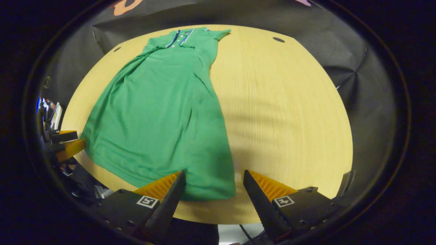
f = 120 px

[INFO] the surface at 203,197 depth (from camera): 5.1 inches.
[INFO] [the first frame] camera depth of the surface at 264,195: 3.2 inches.
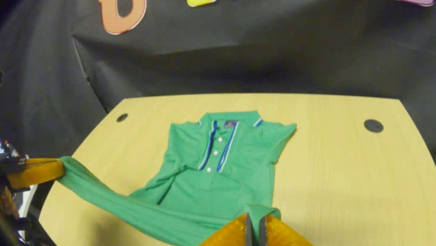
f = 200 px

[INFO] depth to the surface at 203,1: 19.4 inches.
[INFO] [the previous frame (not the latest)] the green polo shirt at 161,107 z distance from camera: 7.5 inches.
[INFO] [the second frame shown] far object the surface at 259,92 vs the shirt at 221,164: The surface at 259,92.
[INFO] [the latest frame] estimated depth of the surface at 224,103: 24.5 inches.
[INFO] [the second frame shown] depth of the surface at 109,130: 26.9 inches.
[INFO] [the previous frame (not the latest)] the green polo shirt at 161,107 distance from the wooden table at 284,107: 8.5 inches.
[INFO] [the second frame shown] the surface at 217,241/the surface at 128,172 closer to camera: The surface at 217,241.
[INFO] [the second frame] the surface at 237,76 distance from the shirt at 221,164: 14.8 inches.
